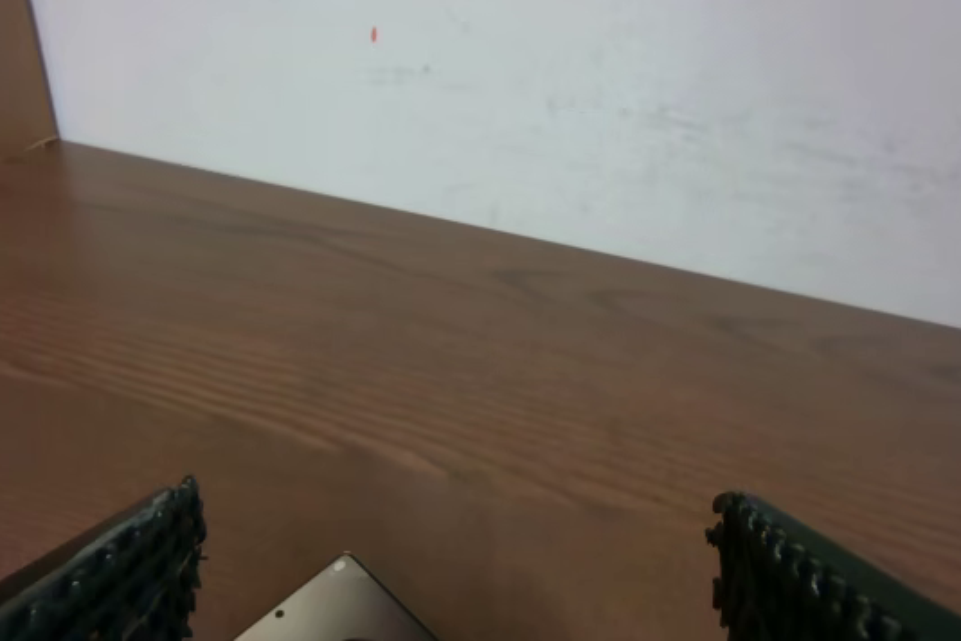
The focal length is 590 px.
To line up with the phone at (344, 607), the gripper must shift left.
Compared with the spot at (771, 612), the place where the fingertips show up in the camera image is higher.
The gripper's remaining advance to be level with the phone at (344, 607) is 94 millimetres.
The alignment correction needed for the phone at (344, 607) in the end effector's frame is 53 millimetres left and 143 millimetres down.
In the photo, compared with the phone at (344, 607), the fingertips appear higher.
